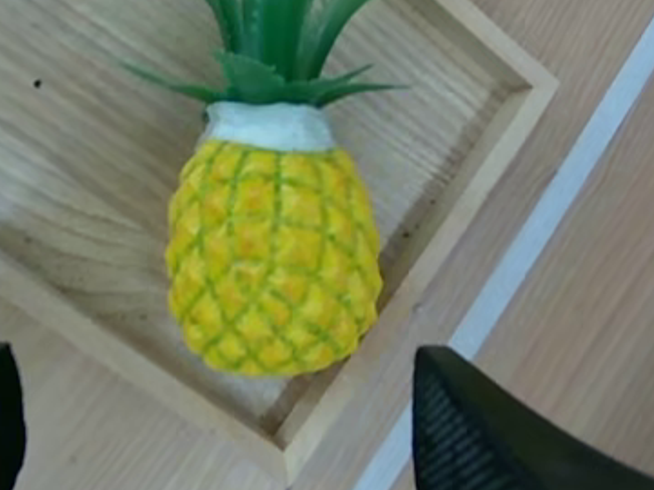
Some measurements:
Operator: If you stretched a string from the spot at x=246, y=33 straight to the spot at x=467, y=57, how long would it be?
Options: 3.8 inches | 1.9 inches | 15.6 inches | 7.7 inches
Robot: 3.8 inches
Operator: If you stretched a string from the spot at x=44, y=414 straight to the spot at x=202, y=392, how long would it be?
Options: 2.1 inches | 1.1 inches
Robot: 2.1 inches
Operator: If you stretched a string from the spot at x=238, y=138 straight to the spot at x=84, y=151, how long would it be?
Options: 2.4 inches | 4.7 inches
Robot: 2.4 inches
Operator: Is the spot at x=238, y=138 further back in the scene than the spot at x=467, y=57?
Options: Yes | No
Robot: No
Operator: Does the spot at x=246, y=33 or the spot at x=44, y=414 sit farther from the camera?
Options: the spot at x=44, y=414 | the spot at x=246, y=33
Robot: the spot at x=44, y=414
